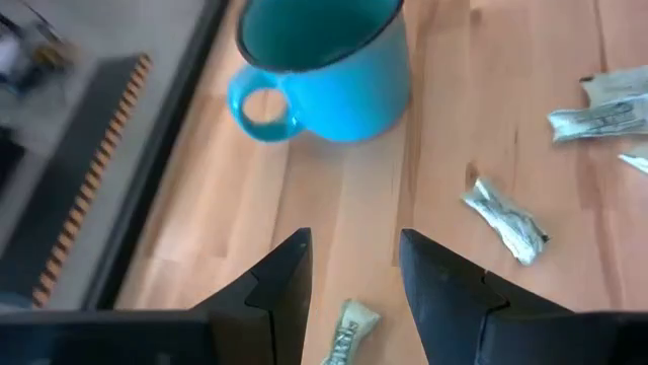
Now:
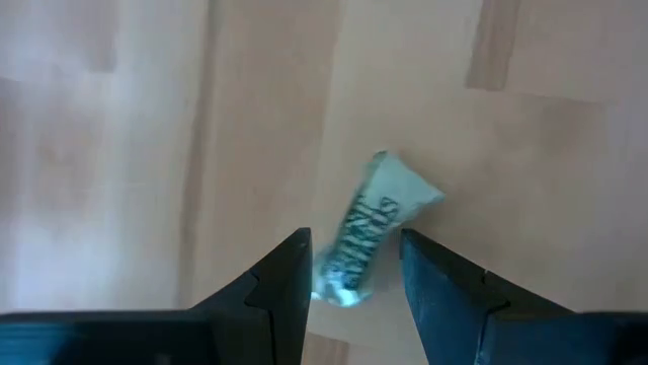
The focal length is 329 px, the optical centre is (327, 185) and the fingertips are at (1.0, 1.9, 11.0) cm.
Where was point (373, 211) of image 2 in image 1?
[346, 329]
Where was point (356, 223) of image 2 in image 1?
[339, 338]
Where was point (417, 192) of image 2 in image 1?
[365, 316]
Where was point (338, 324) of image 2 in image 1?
out of view
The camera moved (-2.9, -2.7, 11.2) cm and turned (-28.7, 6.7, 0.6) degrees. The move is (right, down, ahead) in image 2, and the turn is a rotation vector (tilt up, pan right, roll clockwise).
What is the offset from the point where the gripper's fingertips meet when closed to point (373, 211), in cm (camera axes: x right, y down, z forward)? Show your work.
Match in image 1: (346, 329)
Lens distortion: small
Without the rotation = (346, 329) rotated by (28.7, -6.7, -0.6) degrees = (307, 156)
Parallax in x = 307 - 373 = -66 px
Pixels from centre = 307 - 327 = -20 px
Depth = (focal length · move right - pixels from centre · move ahead) / parallax = (329 · (-2.9) - (-20) · 11.2) / (-66) = (-954.1 - (-224)) / (-66) = -730.1 / (-66) = 11.1 cm
Right of the camera = (x - centre x) · depth / focal length = (373 - 327) · 11.1 / 329 = 1.6 cm
Down from the camera = (y - centre y) · depth / focal length = (211 - 185) · 11.1 / 329 = 0.9 cm
Offset = (right, down, depth) - fingertips = (1.6, 0.9, 11.1) - (1.0, 1.9, 11.0) = (0.6, -1.0, 0.1) cm
Is that point where the fingertips would close? yes
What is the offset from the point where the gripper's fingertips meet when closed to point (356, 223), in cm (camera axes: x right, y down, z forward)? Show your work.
Match in image 1: (339, 338)
Lens distortion: small
Without the rotation = (339, 338) rotated by (28.7, -6.7, -0.6) degrees = (301, 163)
Parallax in y = 163 - 223 = -60 px
Pixels from centre = 163 - 185 = -22 px
Depth = (focal length · move down - pixels from centre · move ahead) / parallax = (329 · (-2.7) - (-22) · 11.2) / (-60) = (-888.3 - (-246.4)) / (-60) = -641.9 / (-60) = 10.7 cm
Right of the camera = (x - centre x) · depth / focal length = (356 - 327) · 10.7 / 329 = 0.9 cm
Down from the camera = (y - centre y) · depth / focal length = (223 - 185) · 10.7 / 329 = 1.2 cm
Offset = (right, down, depth) - fingertips = (0.9, 1.2, 10.7) - (1.0, 1.9, 11.0) = (-0.1, -0.7, -0.3) cm
Is that point where the fingertips would close? yes
